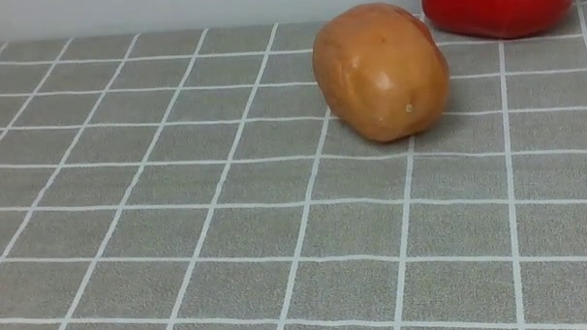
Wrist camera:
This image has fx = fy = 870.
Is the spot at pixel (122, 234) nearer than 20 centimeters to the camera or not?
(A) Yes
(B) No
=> B
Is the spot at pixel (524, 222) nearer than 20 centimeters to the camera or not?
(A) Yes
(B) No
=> B
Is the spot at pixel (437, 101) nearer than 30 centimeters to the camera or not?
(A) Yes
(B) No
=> B
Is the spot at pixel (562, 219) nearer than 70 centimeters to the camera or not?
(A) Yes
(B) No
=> A
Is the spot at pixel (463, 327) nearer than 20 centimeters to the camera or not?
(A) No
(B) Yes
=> A
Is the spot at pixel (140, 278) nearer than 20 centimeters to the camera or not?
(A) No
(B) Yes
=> A
